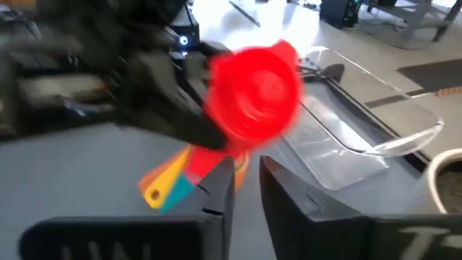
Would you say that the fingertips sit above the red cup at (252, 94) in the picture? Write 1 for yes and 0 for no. 0
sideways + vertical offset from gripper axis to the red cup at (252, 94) right by 0.3 centimeters, up by 2.4 centimeters
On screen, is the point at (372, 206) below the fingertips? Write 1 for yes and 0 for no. 1
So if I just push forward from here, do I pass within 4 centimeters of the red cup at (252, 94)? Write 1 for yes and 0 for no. 1
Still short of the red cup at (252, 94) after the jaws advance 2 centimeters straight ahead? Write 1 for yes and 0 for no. 1
